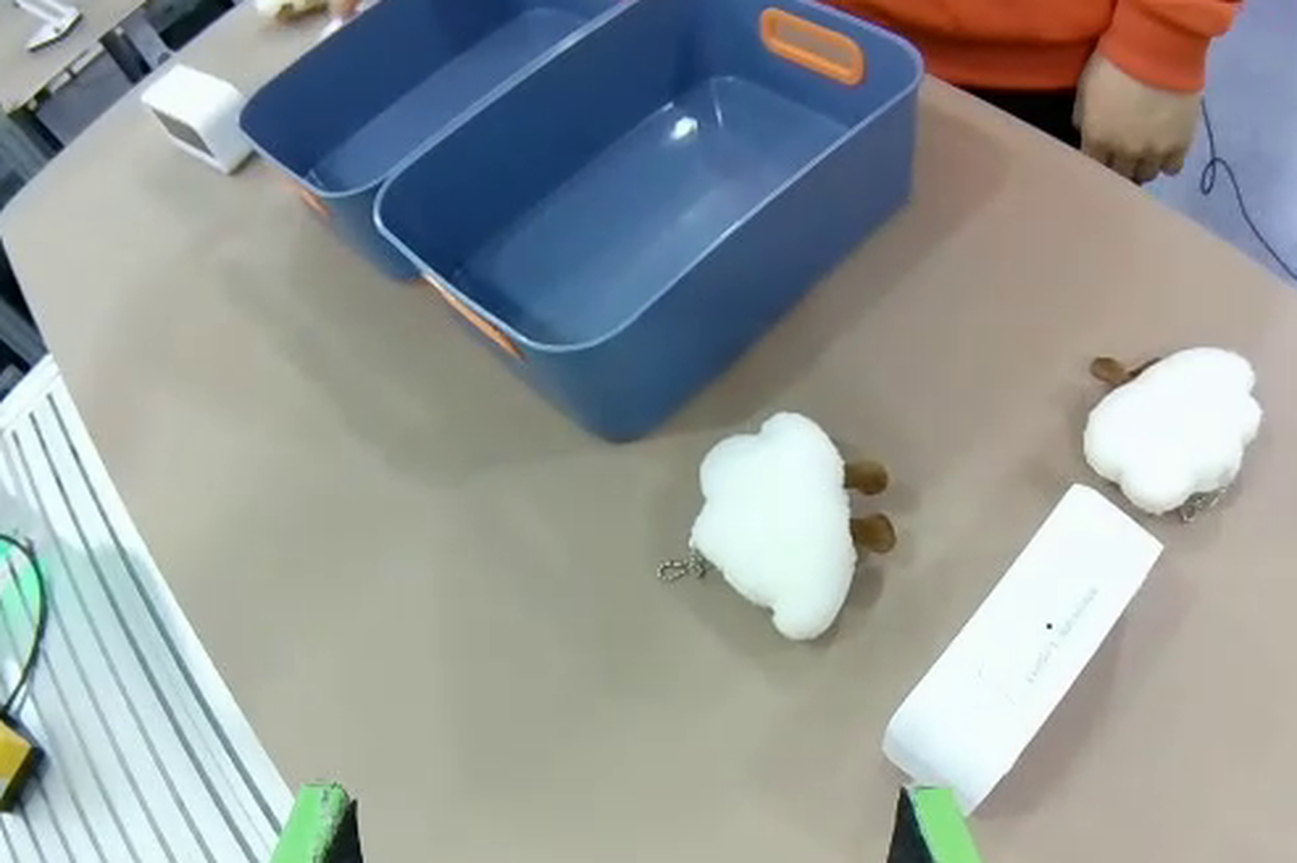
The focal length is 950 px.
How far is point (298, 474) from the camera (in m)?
0.56
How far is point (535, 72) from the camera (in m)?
0.52
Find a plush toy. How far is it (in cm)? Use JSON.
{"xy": [780, 530], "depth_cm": 41.8}
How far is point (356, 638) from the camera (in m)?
0.50
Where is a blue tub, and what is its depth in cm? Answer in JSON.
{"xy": [637, 206], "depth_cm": 56.8}
